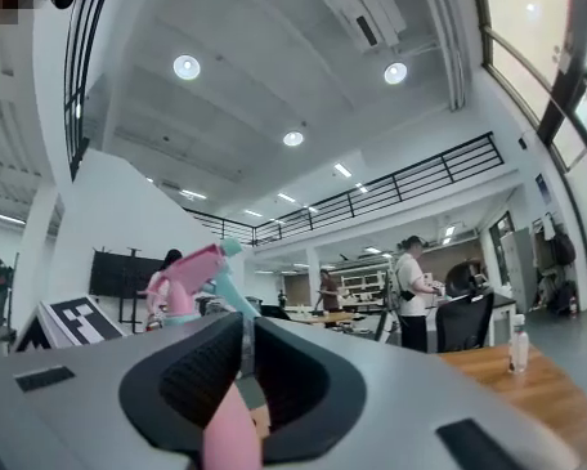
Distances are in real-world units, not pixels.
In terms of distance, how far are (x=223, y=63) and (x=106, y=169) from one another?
8.322ft

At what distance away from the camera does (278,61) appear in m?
2.483

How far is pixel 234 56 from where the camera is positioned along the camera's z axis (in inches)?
88.31

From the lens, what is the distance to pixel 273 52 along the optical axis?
2330mm

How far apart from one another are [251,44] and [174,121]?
2.028 m

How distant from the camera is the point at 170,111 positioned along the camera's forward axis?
2716 mm

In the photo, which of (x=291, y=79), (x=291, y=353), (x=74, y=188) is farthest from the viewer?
(x=291, y=79)

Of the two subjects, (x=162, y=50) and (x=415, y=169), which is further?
(x=415, y=169)

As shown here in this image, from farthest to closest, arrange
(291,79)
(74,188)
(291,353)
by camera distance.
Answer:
(291,79) > (74,188) > (291,353)

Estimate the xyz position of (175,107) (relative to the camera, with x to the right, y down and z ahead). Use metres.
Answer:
(-2.073, -2.361, 2.692)

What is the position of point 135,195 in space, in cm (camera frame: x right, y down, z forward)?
(-243.4, -60.8, 235.8)

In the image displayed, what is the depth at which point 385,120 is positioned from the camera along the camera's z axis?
3742 mm

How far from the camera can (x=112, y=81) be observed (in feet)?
5.389

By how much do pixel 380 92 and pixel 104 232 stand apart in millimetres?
5291

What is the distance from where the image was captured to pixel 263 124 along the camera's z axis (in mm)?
3506

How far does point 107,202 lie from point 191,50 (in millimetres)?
2680

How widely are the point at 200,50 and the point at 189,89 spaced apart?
714 millimetres

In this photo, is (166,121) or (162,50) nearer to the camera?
(162,50)

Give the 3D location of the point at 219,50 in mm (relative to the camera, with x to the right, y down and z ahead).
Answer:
(-998, -2848, 2099)

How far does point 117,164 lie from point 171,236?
1514mm

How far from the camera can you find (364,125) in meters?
3.844

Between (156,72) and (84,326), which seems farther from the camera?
(156,72)

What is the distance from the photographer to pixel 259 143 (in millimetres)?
3898
